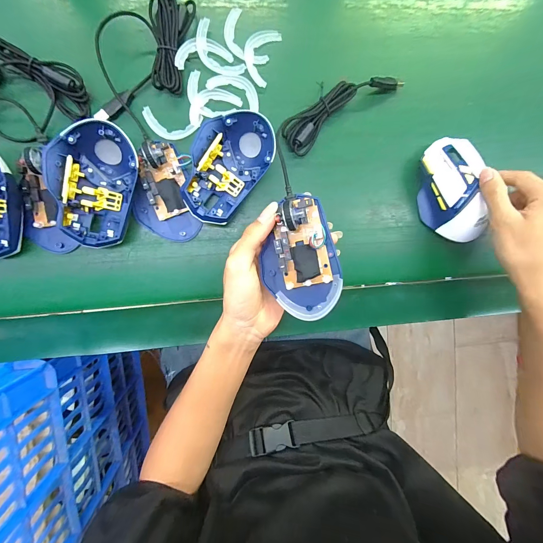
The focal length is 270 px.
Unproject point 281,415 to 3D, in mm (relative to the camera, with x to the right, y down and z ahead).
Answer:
(12, 184, 351)

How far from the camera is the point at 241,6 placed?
0.305 m

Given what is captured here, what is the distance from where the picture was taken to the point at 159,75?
0.293 m

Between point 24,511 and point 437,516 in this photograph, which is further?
point 437,516

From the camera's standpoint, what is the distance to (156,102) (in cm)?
30.7

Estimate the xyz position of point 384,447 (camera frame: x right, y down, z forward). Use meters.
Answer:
(0.147, 0.230, 0.357)

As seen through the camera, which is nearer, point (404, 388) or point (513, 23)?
point (513, 23)

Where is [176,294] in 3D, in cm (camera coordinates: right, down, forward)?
(-11.2, 2.7, 32.2)

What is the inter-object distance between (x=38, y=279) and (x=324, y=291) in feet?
1.049

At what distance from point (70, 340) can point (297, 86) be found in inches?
15.41

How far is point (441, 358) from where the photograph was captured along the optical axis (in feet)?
3.862

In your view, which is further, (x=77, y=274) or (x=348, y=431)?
(x=348, y=431)

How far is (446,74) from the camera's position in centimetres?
32.8

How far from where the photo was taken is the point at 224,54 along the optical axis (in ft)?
1.005

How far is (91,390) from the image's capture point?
1.396ft

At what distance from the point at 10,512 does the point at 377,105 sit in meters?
0.578

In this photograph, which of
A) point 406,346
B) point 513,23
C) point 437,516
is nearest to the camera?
point 437,516

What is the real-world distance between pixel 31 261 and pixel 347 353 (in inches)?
16.76

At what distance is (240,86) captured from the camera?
1.027 feet

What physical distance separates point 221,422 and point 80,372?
0.226 meters

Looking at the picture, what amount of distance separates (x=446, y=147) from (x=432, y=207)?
69 millimetres

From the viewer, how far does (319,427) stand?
34.3 centimetres

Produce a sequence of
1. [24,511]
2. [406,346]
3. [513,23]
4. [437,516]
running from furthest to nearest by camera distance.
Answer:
[406,346] → [513,23] → [437,516] → [24,511]
